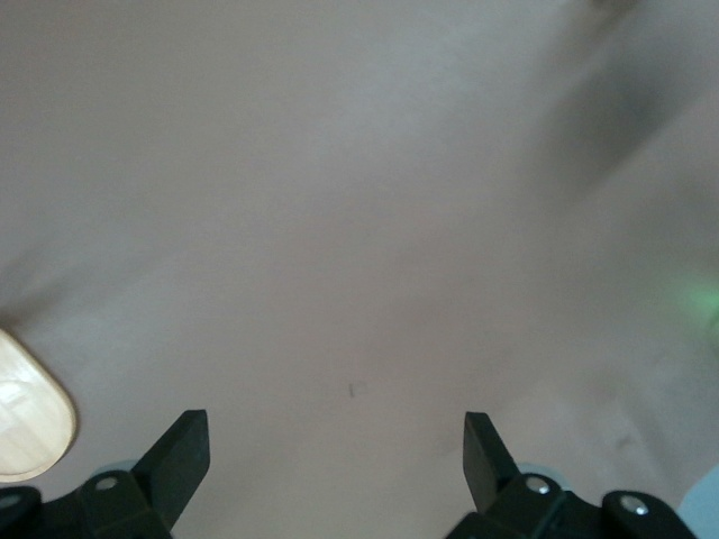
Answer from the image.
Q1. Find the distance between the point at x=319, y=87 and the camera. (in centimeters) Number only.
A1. 57.3

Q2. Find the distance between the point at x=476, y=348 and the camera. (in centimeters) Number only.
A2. 63.8

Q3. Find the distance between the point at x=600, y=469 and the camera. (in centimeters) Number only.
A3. 68.9

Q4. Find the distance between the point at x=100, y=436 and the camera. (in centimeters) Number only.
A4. 55.8

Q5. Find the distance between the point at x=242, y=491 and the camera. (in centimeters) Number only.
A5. 59.5

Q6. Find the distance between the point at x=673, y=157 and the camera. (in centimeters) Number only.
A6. 67.0

